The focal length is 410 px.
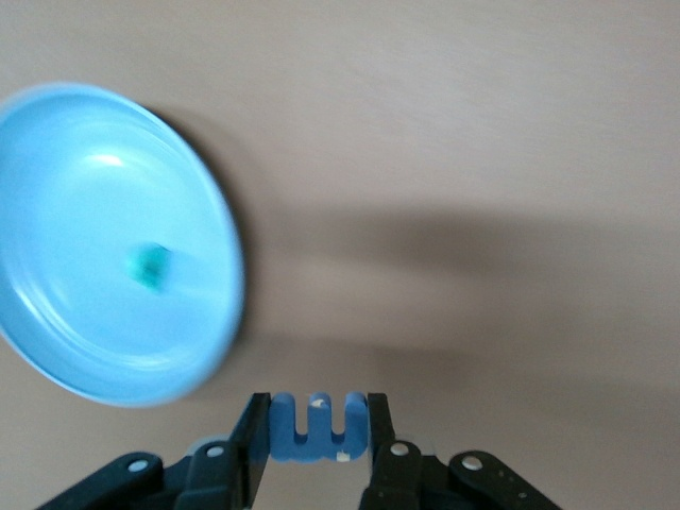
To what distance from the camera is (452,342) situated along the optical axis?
235 mm

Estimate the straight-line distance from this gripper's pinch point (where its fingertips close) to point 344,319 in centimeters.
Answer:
8.7

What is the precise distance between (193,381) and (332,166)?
155mm

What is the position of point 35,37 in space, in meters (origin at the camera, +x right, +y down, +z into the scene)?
(-0.188, -0.136, 0.251)

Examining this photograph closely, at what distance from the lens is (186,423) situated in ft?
0.958

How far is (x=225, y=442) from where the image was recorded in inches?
4.74

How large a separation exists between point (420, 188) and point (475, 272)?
5.4 centimetres

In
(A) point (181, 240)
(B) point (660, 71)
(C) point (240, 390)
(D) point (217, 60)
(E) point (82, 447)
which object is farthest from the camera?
(E) point (82, 447)

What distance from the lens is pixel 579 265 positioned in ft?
0.687

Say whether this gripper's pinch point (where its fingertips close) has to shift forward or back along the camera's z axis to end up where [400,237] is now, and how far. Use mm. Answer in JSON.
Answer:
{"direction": "forward", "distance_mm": 63}

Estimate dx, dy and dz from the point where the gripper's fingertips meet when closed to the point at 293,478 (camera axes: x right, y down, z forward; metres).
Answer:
(-0.024, 0.088, 0.116)

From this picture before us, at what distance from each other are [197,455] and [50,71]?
0.862 ft

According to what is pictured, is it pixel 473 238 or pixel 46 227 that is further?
pixel 46 227

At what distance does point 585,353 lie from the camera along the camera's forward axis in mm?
219

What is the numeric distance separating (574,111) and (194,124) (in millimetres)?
202

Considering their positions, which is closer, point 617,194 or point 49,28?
point 617,194

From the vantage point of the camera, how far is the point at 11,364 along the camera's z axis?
1.049 ft

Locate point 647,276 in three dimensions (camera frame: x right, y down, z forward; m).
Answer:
(0.152, 0.009, 0.204)

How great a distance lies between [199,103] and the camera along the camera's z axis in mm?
236

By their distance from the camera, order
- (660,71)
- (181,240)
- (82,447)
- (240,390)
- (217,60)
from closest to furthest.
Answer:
(660,71)
(217,60)
(181,240)
(240,390)
(82,447)

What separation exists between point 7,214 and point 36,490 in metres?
0.238

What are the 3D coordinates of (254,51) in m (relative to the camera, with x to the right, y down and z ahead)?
(-0.048, -0.113, 0.223)

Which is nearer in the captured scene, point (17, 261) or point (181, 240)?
point (181, 240)

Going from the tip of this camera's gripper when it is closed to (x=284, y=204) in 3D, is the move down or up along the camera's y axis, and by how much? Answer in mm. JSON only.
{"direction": "up", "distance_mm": 94}

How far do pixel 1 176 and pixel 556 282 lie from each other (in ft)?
1.120

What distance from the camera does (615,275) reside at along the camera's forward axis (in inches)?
8.14

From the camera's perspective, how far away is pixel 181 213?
24.9 centimetres
